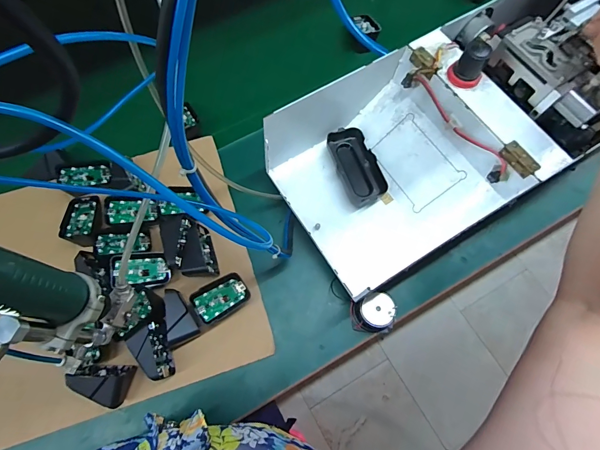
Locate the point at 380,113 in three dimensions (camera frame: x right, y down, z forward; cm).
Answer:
(10.9, -15.4, 48.8)

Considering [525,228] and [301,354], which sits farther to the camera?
[525,228]

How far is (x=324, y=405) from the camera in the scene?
1056mm

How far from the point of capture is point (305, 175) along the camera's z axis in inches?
19.39

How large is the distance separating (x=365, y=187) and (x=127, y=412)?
1.349 feet

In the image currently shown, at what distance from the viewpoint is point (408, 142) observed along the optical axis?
473 millimetres

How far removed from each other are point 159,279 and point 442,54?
43.9 centimetres

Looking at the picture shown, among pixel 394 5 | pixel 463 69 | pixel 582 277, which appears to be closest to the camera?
pixel 582 277

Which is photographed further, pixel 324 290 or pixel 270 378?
pixel 324 290

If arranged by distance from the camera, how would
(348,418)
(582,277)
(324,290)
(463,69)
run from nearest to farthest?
(582,277) < (463,69) < (324,290) < (348,418)

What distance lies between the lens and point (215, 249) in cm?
47.5

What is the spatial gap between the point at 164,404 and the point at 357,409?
803 mm

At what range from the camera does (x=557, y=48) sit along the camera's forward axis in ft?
1.236

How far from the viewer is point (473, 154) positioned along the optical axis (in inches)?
16.96

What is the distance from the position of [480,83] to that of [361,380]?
3.074 ft

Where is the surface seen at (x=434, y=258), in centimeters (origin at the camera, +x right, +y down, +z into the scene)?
(18.2, 4.6, 48.8)

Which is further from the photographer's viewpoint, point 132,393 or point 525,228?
point 525,228

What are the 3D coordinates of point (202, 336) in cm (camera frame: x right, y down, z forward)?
(-12.5, 14.2, 43.5)

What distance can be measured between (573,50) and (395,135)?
192 mm

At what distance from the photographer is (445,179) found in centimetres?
45.4

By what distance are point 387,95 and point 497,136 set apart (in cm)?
15.3

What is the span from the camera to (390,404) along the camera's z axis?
1.061m

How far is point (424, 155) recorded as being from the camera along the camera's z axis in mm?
465
